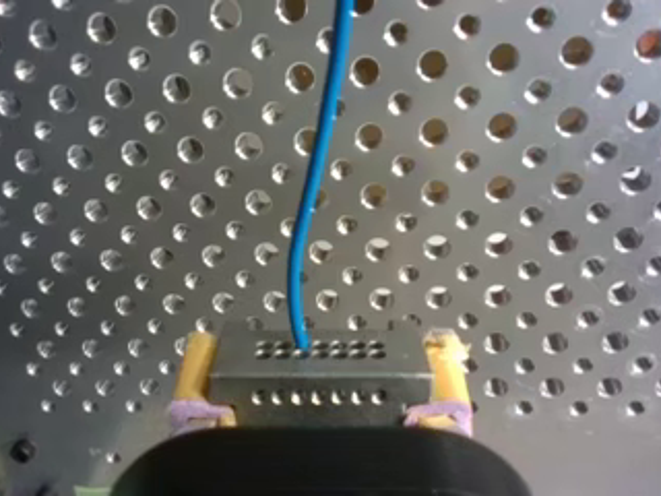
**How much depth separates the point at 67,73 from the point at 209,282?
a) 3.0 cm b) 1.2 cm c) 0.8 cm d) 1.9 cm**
a

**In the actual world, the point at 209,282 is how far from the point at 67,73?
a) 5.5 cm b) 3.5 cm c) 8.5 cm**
c

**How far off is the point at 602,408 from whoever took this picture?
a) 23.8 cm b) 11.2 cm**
a

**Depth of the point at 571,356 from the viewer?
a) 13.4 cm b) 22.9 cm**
b

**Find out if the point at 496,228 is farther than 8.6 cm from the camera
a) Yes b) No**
a

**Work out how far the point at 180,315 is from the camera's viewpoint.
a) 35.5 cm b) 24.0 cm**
b

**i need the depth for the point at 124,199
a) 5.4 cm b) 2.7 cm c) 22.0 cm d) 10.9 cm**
c

